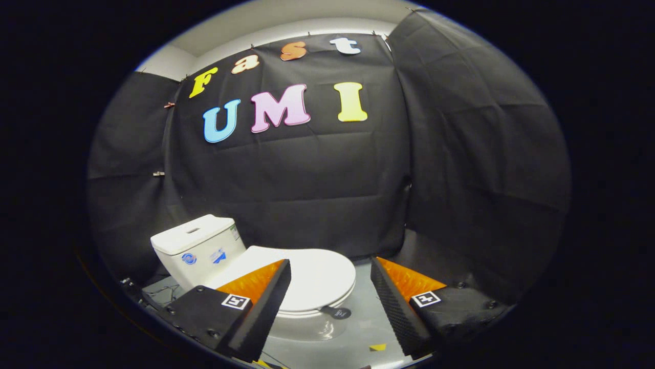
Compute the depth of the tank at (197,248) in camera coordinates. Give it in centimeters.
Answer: 37.0 centimeters
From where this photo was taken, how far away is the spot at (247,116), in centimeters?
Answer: 81.7 centimeters
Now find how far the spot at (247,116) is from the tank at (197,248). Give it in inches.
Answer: 33.5 inches
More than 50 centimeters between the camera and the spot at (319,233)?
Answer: yes
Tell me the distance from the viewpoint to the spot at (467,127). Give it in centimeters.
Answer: 48.7 centimeters
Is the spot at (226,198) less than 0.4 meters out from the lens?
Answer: no
